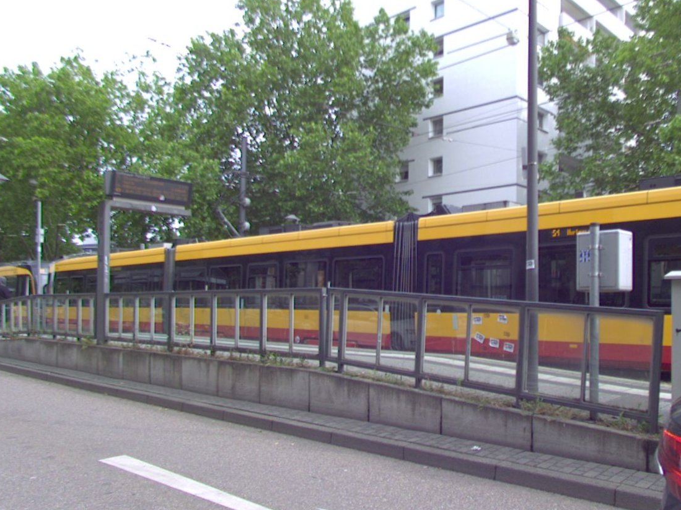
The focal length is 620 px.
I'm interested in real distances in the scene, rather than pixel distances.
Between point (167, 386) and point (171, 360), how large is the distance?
39 centimetres

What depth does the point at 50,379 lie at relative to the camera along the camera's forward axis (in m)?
11.9

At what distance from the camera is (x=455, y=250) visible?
12914 millimetres

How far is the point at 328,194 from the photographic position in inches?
1432

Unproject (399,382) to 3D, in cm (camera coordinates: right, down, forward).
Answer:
(62, 129, 635)

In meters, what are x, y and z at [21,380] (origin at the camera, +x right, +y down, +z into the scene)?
(-6.06, 2.37, 12.53)

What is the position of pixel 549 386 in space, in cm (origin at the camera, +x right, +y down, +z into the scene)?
(204, 124, 577)

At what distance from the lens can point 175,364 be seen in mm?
9573

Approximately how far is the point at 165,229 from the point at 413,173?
17810 millimetres

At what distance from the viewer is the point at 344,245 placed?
1571cm

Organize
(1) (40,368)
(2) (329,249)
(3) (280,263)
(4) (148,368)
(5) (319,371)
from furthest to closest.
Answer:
(3) (280,263) > (2) (329,249) > (1) (40,368) > (4) (148,368) > (5) (319,371)

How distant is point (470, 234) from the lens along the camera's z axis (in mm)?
12852

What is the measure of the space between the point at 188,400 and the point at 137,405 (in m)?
1.06

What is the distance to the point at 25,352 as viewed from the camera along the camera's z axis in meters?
14.4

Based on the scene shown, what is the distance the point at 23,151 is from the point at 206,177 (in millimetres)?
15961

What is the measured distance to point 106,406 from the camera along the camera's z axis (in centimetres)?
903

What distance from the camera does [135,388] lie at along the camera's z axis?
987 cm

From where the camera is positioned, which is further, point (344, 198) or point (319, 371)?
point (344, 198)

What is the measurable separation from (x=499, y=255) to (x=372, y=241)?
11.8 ft

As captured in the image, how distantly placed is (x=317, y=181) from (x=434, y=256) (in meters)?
23.6

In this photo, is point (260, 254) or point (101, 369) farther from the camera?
point (260, 254)

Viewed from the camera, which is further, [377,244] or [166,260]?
[166,260]

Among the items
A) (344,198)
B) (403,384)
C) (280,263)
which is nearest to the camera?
(403,384)
